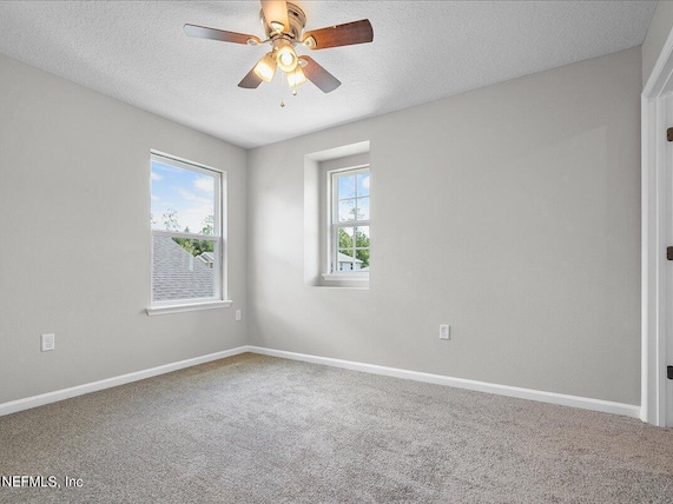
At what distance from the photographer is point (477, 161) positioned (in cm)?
309

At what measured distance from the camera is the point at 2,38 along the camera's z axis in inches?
93.4

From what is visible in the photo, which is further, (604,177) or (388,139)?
(388,139)

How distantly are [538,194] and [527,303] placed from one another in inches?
32.6

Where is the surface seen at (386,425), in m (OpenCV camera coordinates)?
(0.32, 1.11, 2.38)

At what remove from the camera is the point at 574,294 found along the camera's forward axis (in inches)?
106

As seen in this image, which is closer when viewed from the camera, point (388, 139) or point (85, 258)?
point (85, 258)

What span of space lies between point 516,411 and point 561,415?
28 cm

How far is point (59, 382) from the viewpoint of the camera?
280 cm

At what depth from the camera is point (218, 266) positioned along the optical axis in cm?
428

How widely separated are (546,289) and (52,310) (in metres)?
3.71

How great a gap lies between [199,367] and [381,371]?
1820mm

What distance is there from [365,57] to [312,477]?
2597 mm

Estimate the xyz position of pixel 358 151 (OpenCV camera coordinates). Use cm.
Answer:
(24, -110, 406)

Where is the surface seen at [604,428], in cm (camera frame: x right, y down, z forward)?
(166, 109, 233)

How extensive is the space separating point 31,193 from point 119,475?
211 centimetres

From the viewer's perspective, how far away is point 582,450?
6.78 feet

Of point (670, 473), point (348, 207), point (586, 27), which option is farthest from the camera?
point (348, 207)

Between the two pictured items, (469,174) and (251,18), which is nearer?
(251,18)

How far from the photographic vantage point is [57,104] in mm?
2840

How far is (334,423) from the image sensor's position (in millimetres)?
2418

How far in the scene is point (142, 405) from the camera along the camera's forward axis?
2698 mm

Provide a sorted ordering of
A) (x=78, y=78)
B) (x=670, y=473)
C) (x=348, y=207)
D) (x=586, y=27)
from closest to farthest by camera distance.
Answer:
1. (x=670, y=473)
2. (x=586, y=27)
3. (x=78, y=78)
4. (x=348, y=207)
